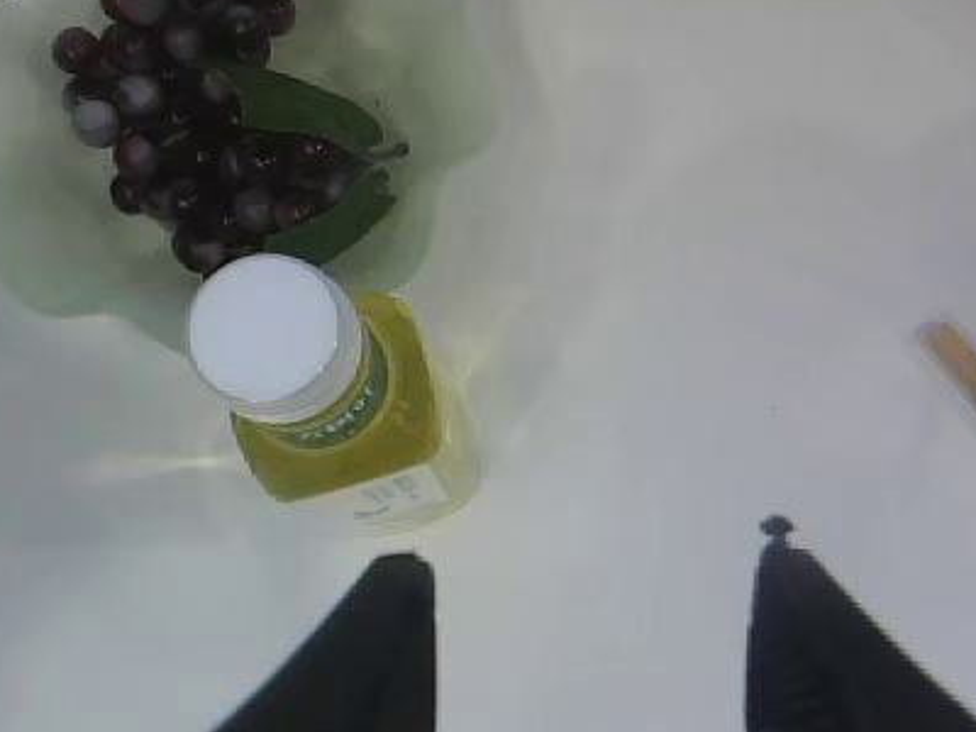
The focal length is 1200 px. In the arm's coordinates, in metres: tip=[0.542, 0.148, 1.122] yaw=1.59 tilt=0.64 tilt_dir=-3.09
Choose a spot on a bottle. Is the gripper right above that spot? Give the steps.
Bottle: pixel (320, 398)
Spot straight below the gripper: (598, 647)
Gap right in the image ≈ -0.070 m
Gap up in the image ≈ 0.059 m
Image right, in the arm's axes = (cos(yaw), sin(yaw)) = (cos(1.59), sin(1.59)) = (-0.019, 1.000)
Image up, in the arm's axes = (-sin(yaw), cos(yaw)) = (-1.000, -0.019)
Move = gap right × image right + gap up × image up = -0.070 × (-0.019, 1.000) + 0.059 × (-1.000, -0.019) = (-0.058, -0.071) m
Goal = tip + move = (0.542, 0.148) + (-0.058, -0.071) = (0.484, 0.077) m
Length of the move = √((-0.058)² + (-0.071)²) = 0.092 m
Lined up (within 0.02 m)? 0.092 ≥ 0.02, so no
